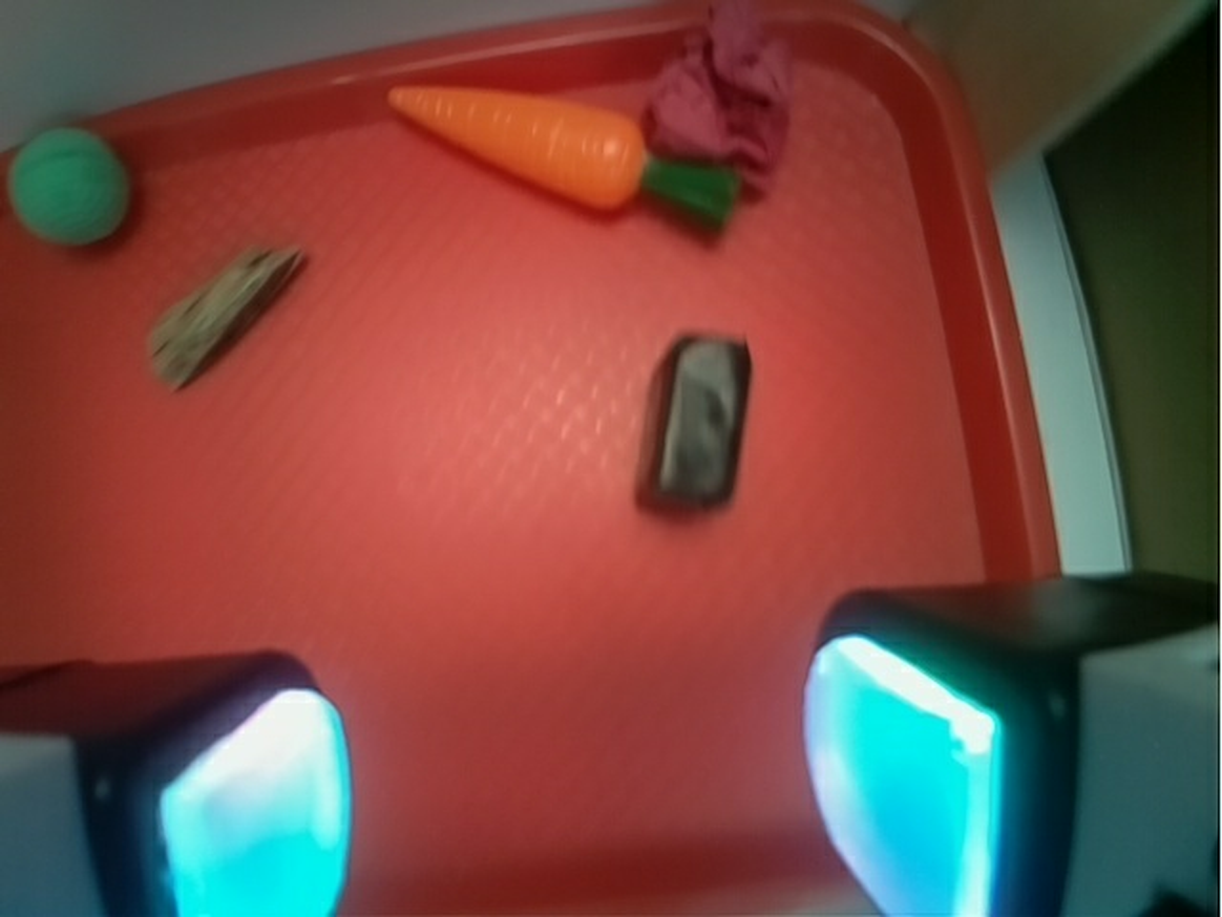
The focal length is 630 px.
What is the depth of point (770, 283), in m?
0.211
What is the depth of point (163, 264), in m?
0.219
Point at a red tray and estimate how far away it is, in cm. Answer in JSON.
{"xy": [478, 574], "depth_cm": 20.8}
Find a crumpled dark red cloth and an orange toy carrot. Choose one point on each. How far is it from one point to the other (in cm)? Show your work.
Crumpled dark red cloth: pixel (726, 96), depth ≈ 18.8 cm
Orange toy carrot: pixel (545, 144), depth ≈ 19.9 cm
Gap in the image plane ≈ 5.7 cm
Depth gap = 19.9 − 18.8 = 1.1 cm
Total distance = √(gap in the image plane² + depth gap²) = √(5.7² + 1.1²) = 5.8 cm
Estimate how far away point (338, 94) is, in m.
0.211
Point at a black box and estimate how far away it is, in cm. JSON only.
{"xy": [695, 421], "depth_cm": 17.1}
